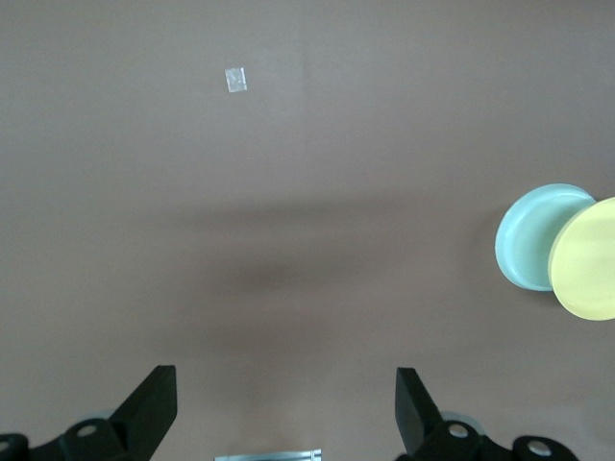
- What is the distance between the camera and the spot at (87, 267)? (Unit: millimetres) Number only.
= 562
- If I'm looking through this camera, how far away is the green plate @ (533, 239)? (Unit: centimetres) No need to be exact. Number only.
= 55
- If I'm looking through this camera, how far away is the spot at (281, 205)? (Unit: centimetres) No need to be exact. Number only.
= 56
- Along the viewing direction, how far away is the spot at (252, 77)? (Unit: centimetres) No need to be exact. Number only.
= 51
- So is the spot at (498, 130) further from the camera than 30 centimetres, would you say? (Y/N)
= Y
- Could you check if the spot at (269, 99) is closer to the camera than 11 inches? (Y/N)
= N
